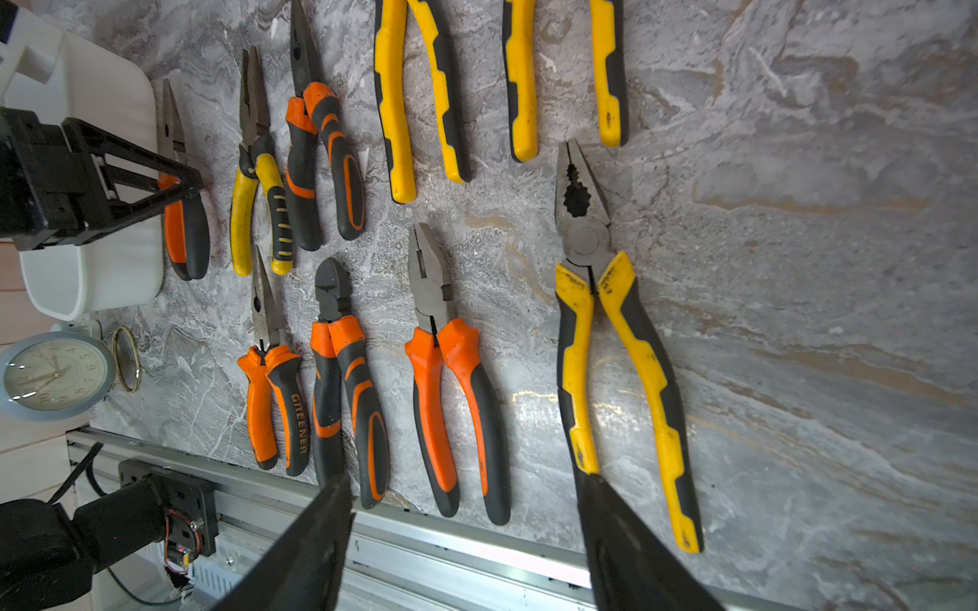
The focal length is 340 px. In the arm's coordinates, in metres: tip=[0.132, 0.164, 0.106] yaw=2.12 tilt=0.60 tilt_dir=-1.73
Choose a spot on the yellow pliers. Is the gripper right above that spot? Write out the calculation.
Yellow pliers: pixel (256, 162)
Where the gripper would land: (553, 397)
Error right in the picture ≈ -0.225 m
Error up in the picture ≈ 0.132 m
Picture right, in the arm's axes = (cos(yaw), sin(yaw)) = (cos(2.12), sin(2.12)) = (-0.522, 0.853)
Picture up, in the arm's axes = (-sin(yaw), cos(yaw)) = (-0.853, -0.522)
Move = error right · picture right + error up · picture up = -0.225 · (-0.522, 0.853) + 0.132 · (-0.853, -0.522) = (0.005, -0.261) m
New position = tip + move = (0.132, 0.164) + (0.005, -0.261) = (0.137, -0.097) m
Length of the move = √(0.005² + (-0.261)²) = 0.261 m
Lined up (within 0.02 m)? 0.261 ≥ 0.02, so no
